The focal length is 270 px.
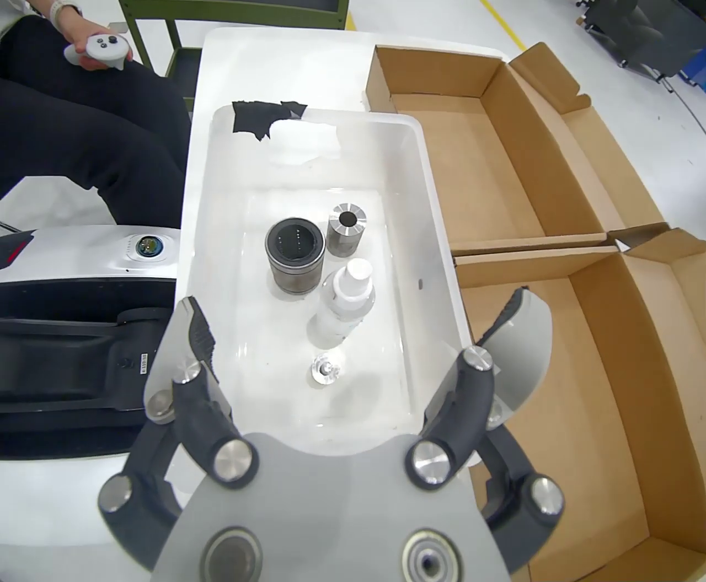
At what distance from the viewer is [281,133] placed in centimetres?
25.8

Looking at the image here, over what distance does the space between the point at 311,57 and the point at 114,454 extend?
2.350ft

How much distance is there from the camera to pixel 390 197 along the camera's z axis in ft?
1.068

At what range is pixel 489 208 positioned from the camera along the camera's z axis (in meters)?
0.350

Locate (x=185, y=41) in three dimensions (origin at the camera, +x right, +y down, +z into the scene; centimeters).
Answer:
(-82.6, -121.8, 126.0)

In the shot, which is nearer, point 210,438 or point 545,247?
point 210,438

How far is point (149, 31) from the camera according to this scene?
1285mm

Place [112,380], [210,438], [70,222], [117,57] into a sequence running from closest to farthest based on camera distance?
[210,438]
[117,57]
[112,380]
[70,222]

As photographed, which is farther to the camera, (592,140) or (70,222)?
(70,222)

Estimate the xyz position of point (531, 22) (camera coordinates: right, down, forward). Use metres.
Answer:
(1.657, -2.285, 2.112)

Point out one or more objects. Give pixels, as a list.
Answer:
- black-ringed bearing (293, 254)
- white cap (358, 273)

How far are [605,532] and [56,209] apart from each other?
1.492m

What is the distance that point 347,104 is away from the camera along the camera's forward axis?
15.63 inches

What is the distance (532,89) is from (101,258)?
829mm

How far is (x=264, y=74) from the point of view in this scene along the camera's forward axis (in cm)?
40.1

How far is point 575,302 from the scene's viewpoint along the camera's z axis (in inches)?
12.46

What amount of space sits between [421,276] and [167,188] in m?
0.552

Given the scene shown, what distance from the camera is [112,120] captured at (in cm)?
43.5
